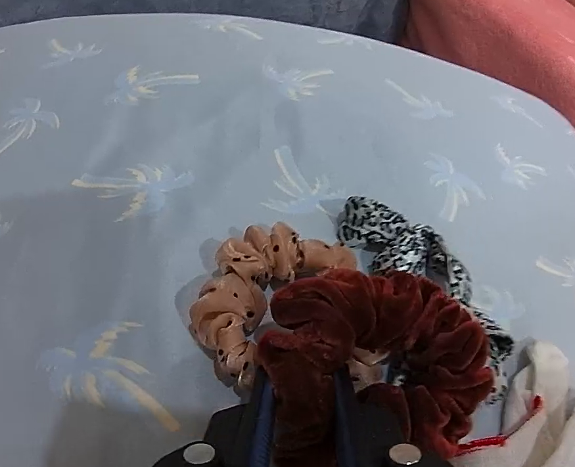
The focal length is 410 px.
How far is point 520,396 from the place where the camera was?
0.147 meters

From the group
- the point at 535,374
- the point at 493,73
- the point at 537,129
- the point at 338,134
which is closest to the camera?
the point at 535,374

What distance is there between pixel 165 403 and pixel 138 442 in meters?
0.017

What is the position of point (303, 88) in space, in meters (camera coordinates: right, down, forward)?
(0.010, -0.092, 0.246)

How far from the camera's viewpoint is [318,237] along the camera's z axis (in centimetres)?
18.1

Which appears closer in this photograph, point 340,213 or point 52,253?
point 52,253

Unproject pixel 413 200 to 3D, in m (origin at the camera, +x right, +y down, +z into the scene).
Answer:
(0.066, -0.018, 0.208)

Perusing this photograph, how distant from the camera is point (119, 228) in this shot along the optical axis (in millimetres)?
164

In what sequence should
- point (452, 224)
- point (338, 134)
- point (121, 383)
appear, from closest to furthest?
1. point (121, 383)
2. point (452, 224)
3. point (338, 134)

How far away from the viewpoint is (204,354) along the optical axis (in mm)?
140

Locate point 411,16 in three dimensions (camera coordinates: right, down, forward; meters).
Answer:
(0.191, -0.354, 0.561)

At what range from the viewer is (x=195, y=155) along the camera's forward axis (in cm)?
19.6

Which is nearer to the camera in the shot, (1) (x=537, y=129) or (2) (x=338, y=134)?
(2) (x=338, y=134)

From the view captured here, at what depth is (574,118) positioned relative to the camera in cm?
36.9

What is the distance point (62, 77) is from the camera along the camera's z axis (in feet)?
0.727

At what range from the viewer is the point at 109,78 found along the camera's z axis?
8.88 inches

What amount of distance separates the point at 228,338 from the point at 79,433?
6.5cm

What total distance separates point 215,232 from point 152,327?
0.165 ft

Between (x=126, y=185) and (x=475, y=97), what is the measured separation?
27.9 cm

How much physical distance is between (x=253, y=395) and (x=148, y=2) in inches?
16.60

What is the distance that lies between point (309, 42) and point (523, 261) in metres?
0.218

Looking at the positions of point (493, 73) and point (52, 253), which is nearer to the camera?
point (52, 253)

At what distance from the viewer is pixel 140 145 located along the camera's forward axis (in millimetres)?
195
